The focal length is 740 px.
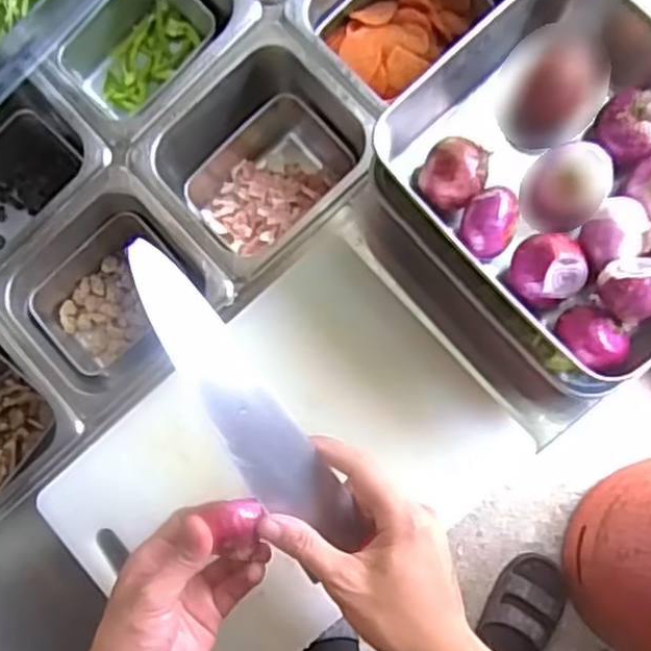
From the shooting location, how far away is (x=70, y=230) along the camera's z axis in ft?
2.19

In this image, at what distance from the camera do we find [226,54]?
27.20 inches

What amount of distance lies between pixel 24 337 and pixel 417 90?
1.232 feet

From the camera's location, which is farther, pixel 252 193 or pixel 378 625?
pixel 252 193

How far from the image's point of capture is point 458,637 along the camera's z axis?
421 mm

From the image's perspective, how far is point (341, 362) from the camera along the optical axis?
63.1 centimetres

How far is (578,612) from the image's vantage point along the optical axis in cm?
129.1

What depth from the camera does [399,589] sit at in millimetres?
425

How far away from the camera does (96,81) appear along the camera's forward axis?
2.576ft

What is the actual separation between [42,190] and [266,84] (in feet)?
0.81

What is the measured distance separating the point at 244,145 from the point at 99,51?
18.3 centimetres

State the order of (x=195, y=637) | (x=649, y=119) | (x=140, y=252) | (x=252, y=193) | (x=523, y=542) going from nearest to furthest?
1. (x=140, y=252)
2. (x=195, y=637)
3. (x=649, y=119)
4. (x=252, y=193)
5. (x=523, y=542)

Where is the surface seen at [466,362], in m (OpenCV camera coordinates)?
(0.107, 0.035, 0.612)

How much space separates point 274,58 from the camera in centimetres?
69.6

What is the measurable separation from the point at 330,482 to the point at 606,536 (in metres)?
0.84

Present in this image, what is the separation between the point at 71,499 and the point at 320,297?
0.902 feet

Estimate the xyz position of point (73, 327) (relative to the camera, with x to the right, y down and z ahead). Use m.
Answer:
(-0.256, 0.003, 0.725)

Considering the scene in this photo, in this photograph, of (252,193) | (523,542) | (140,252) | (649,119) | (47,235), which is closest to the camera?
(140,252)

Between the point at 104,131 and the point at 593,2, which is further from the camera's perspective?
the point at 104,131

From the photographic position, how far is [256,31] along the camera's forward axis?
0.69m

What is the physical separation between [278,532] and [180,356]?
4.88 inches

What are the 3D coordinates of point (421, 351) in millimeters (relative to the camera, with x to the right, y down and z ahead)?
(73, 26, 622)
